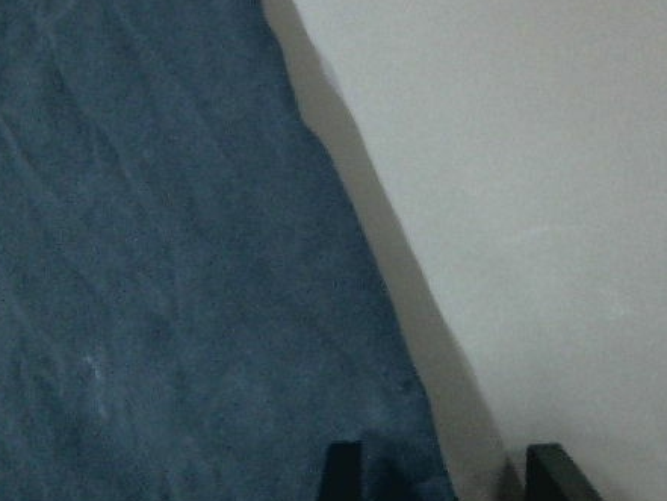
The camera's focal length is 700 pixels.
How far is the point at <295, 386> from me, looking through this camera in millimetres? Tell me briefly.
Depth: 155 millimeters.
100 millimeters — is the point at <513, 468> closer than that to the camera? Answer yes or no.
no
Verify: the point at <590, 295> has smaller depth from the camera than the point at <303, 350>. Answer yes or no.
yes
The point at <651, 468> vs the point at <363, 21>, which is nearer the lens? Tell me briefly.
Pretty sure it's the point at <651, 468>.
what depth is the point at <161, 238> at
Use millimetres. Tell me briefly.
I'd say 173 millimeters.
